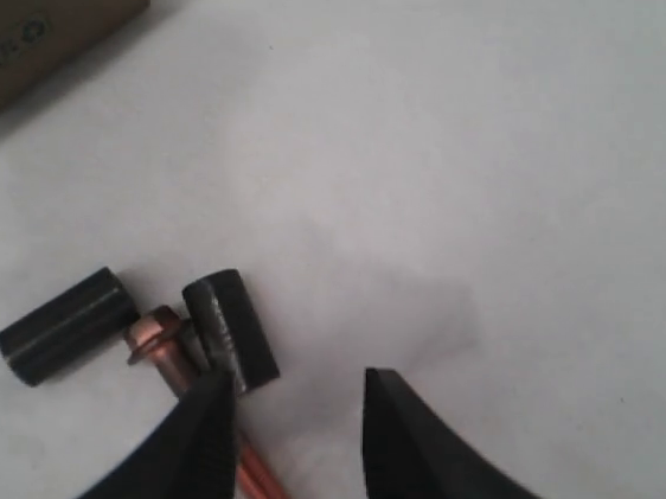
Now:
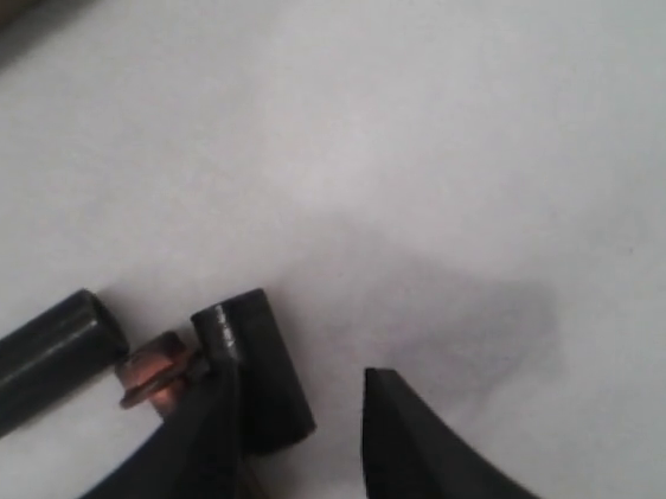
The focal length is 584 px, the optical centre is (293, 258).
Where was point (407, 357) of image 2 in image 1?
[351, 328]
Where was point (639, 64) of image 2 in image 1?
[522, 104]
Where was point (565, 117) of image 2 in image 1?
[467, 144]
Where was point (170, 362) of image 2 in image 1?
[162, 328]
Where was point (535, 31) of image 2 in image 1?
[440, 81]
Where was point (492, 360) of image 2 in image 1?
[418, 330]
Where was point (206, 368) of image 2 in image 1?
[193, 331]
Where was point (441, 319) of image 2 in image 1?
[377, 299]
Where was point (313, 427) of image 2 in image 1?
[278, 374]
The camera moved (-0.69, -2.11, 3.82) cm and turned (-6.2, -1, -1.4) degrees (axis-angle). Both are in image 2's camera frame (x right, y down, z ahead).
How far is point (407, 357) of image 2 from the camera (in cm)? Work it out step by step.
Same point in image 1: (351, 328)
Lens distortion: small
Corrected for the turn = (351, 328) rotated by (6.2, 1, 1.4) degrees = (360, 266)
Parallax in y = 266 − 357 = -91 px
Pixels from centre = 266 − 258 = 8 px
Depth = (focal length × move down − pixels from centre × move ahead) / parallax = (584 × (-2.11) − 8 × 3.82) / (-91) = (-1232.24 − 30.56) / (-91) = -1262.8 / (-91) = 13.9 cm
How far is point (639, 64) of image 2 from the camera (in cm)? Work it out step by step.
Same point in image 1: (522, 104)
Lens distortion: small
Corrected for the turn = (522, 104) rotated by (6.2, 1, 1.4) degrees = (547, 39)
Parallax in x = 547 − 639 = -92 px
Pixels from centre = 547 − 293 = 254 px
Depth = (focal length × move right − pixels from centre × move ahead) / parallax = (584 × (-0.69) − 254 × 3.82) / (-92) = (-402.96 − 970.28) / (-92) = -1373.24 / (-92) = 14.9 cm
